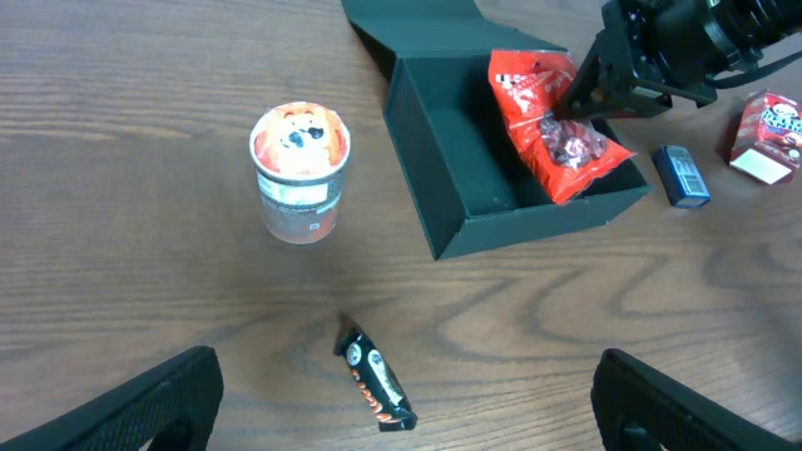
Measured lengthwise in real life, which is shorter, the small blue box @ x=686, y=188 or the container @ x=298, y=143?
the small blue box
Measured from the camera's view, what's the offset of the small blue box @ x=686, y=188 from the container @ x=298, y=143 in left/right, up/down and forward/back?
0.403 m to the right, 0.016 m down, 0.178 m forward
